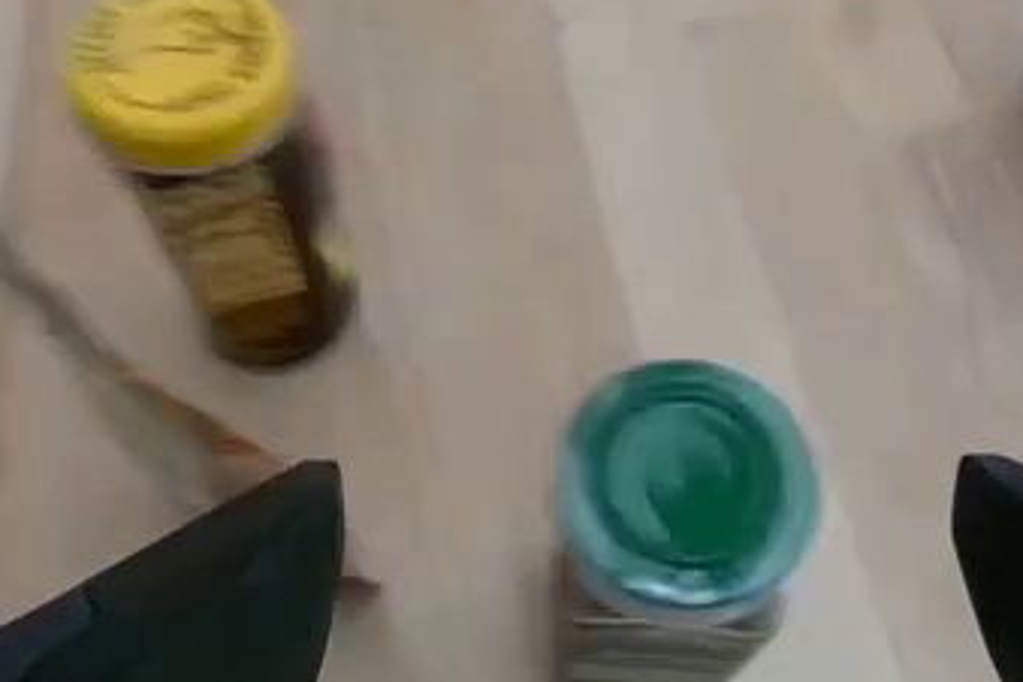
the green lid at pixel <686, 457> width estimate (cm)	4.2
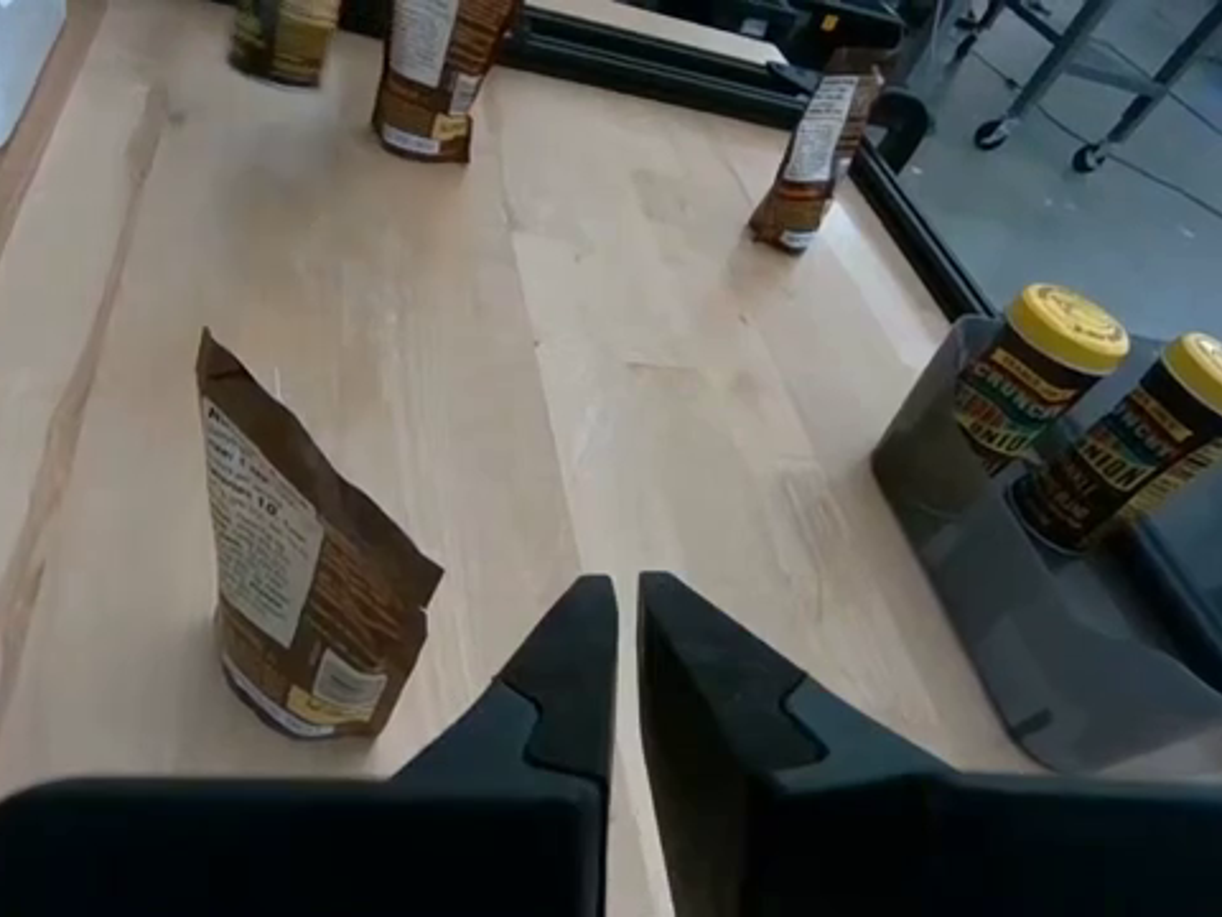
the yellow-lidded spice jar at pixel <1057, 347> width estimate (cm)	4.4
